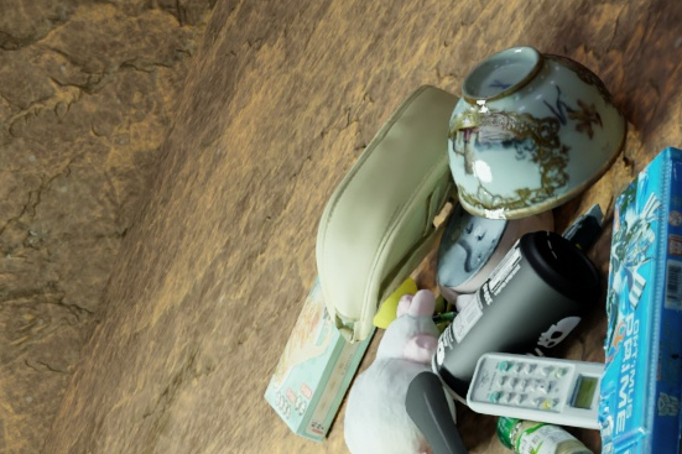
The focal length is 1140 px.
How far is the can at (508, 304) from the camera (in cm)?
93.9
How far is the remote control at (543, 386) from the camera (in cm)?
87.0
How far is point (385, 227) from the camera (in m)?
1.054
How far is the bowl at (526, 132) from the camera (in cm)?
96.5
